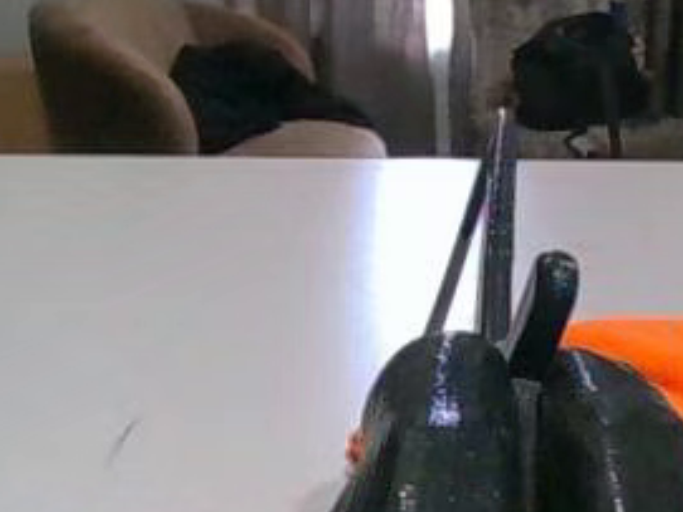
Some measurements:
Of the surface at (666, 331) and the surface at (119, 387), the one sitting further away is the surface at (119, 387).
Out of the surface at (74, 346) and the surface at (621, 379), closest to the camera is the surface at (621, 379).
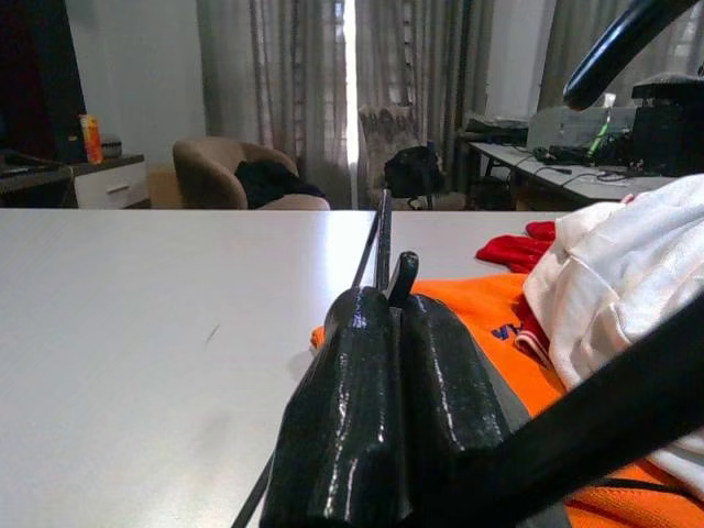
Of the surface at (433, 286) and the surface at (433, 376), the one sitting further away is the surface at (433, 286).
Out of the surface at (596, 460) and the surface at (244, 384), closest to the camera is the surface at (596, 460).
